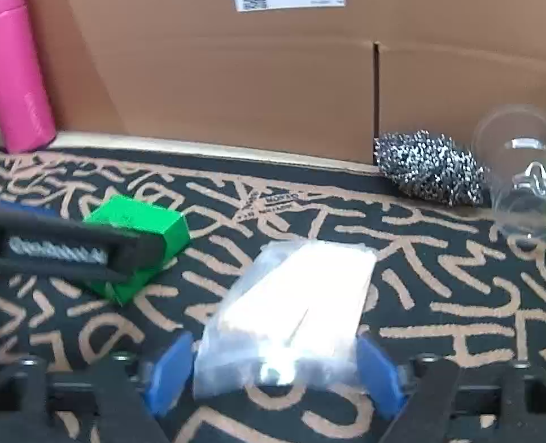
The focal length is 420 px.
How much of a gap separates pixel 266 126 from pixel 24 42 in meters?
0.26

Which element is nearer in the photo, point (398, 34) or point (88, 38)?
point (398, 34)

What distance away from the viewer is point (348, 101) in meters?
0.28

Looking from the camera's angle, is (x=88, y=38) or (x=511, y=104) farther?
(x=88, y=38)

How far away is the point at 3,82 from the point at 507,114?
1.412ft

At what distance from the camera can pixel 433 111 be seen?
0.835 ft

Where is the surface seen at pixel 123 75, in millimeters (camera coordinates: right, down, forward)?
(-140, -138, 363)

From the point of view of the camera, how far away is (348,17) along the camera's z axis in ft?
0.81

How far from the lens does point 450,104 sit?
0.24 m

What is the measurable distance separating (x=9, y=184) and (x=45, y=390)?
12.25 inches

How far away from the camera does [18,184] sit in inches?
12.28

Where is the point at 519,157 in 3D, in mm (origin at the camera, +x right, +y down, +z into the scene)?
(144, -39, 216)

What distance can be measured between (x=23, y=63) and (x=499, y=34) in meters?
0.40

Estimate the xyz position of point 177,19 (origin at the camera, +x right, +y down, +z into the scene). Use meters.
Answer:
(-0.078, -0.165, 0.310)

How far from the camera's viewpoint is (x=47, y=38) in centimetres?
36.9

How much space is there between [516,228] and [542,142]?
0.06m

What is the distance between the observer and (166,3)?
304 millimetres

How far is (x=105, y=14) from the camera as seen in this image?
33.2 cm

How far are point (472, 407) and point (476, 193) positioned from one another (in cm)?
17.3

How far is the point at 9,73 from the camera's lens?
33.5 centimetres
